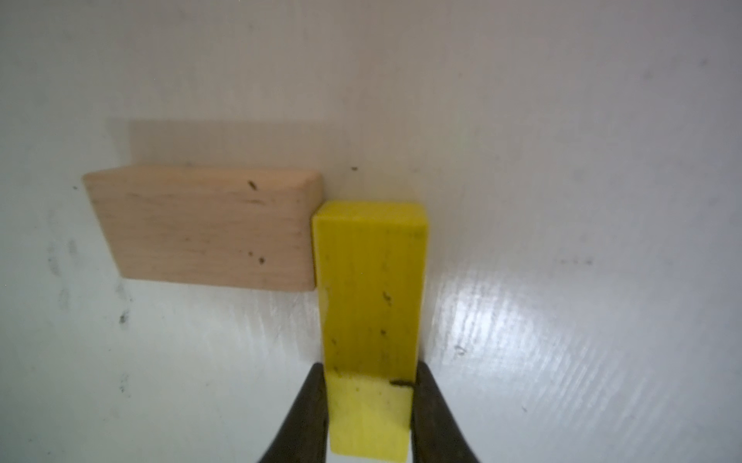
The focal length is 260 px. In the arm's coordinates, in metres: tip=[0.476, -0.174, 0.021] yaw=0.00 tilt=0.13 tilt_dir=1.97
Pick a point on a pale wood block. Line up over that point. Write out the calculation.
Pale wood block: pixel (204, 229)
Going straight down, the gripper lands at: (370, 376)
Gap right in the image ≈ -0.041 m
Gap up in the image ≈ 0.058 m
Image right, in the arm's axes = (cos(yaw), sin(yaw)) = (cos(0.00), sin(0.00)) = (1.000, 0.000)
Image up, in the arm's axes = (-sin(yaw), cos(yaw)) = (0.000, 1.000)
Move = gap right × image right + gap up × image up = -0.041 × (1.000, 0.000) + 0.058 × (0.000, 1.000) = (-0.041, 0.058) m
Target = tip + move = (0.476, -0.174) + (-0.041, 0.058) = (0.435, -0.116) m
Length of the move = √((-0.041)² + 0.058²) = 0.071 m
Lined up before moving (within 0.02 m)? 0.071 ≥ 0.02, so no
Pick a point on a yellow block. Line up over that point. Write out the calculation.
Yellow block: pixel (371, 288)
Going straight down, the gripper lands at: (370, 376)
Gap right in the image ≈ 0.001 m
Gap up in the image ≈ 0.044 m
Image right, in the arm's axes = (cos(yaw), sin(yaw)) = (cos(0.00), sin(0.00)) = (1.000, 0.000)
Image up, in the arm's axes = (-sin(yaw), cos(yaw)) = (0.000, 1.000)
Move = gap right × image right + gap up × image up = 0.001 × (1.000, 0.000) + 0.044 × (0.000, 1.000) = (0.001, 0.044) m
Target = tip + move = (0.476, -0.174) + (0.001, 0.044) = (0.477, -0.130) m
Length of the move = √(0.001² + 0.044²) = 0.044 m
Lined up before moving (within 0.02 m)? 0.044 ≥ 0.02, so no
